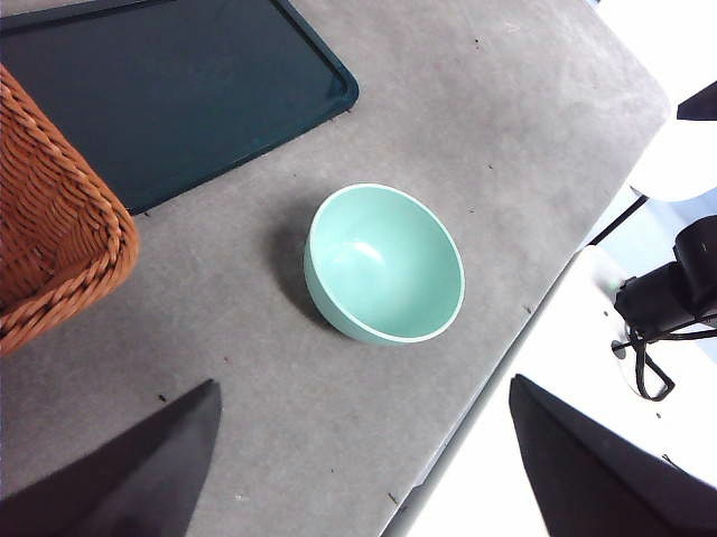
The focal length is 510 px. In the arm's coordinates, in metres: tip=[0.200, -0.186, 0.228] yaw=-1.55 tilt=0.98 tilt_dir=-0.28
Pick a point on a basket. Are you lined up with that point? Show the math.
Basket: at (46, 245)
Spot straight below the gripper: (220, 506)
Gap right in the picture ≈ -0.119 m
Gap up in the picture ≈ 0.124 m
Picture right, in the arm's axes = (cos(yaw), sin(yaw)) = (cos(-1.55), sin(-1.55)) = (0.021, -1.000)
Picture up, in the arm's axes = (-sin(yaw), cos(yaw)) = (1.000, 0.021)
Move = gap right · picture right + gap up · picture up = -0.119 · (0.021, -1.000) + 0.124 · (1.000, 0.021) = (0.122, 0.122) m
New position = tip + move = (0.200, -0.186) + (0.122, 0.122) = (0.322, -0.064) m
Length of the move = √(0.122² + 0.122²) = 0.173 m
Lined up (within 0.02 m)? 0.173 ≥ 0.02, so no
